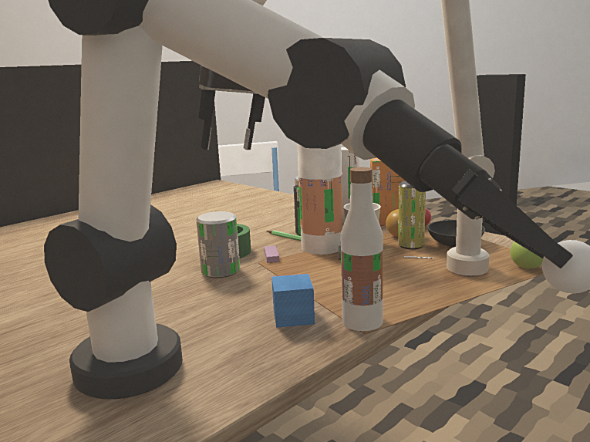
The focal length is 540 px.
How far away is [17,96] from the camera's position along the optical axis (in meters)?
1.378

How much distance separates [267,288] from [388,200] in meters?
0.439

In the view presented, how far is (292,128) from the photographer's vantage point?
537 millimetres

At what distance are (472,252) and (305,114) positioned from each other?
547 mm

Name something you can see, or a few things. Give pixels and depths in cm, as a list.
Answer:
- can [218,244]: 97.9 cm
- pencil [284,235]: 121.0 cm
- bottle [362,258]: 74.8 cm

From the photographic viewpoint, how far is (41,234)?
4.330ft

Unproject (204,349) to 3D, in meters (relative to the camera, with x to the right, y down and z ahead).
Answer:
(-0.125, 0.178, 0.753)

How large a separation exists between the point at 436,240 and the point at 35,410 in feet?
2.562

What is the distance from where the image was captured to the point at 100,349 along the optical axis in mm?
662

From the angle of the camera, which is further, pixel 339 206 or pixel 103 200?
pixel 339 206

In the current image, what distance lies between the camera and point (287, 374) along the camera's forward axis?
0.682 m

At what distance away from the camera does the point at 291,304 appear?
31.36 inches

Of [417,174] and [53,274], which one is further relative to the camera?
[53,274]

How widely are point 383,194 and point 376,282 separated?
1.686 ft

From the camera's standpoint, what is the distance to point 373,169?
1.233 m

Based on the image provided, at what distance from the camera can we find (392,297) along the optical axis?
2.905ft

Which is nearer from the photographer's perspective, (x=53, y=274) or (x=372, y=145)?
(x=372, y=145)

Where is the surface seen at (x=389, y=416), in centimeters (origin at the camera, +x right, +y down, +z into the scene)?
(34.0, 70.4, 195.6)
